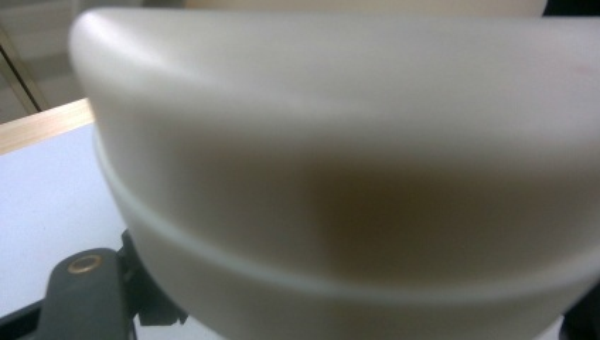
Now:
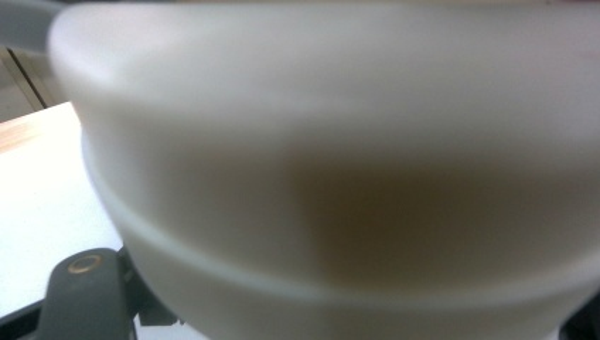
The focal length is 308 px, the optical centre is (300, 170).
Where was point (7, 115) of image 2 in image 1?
[0, 118]
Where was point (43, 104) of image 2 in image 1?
[37, 107]
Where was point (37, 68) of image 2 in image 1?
[31, 71]
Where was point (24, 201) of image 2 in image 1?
[20, 204]
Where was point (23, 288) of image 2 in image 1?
[19, 290]
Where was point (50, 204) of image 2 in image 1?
[46, 207]
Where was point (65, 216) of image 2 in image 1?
[62, 218]
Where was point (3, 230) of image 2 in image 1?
out of view
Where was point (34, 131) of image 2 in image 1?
[30, 133]
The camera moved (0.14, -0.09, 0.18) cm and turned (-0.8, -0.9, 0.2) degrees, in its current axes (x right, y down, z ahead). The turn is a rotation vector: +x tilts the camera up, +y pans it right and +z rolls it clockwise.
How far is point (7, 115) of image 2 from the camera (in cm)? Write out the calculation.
Match in image 1: (0, 118)
Lens distortion: small
With the camera's turn undone = (0, 118) rotated by (0.8, 0.9, -0.2) degrees = (8, 115)
Parallax in x = 8 − 7 = 1 px, too small to triangulate
Depth ≈ 104.2 cm
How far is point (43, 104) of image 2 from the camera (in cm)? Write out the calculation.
Match in image 1: (37, 107)
Lens distortion: small
With the camera's turn undone = (37, 107) rotated by (0.8, 0.9, -0.2) degrees = (44, 104)
Parallax in x = 44 − 43 = 1 px, too small to triangulate
Depth ≈ 110.8 cm
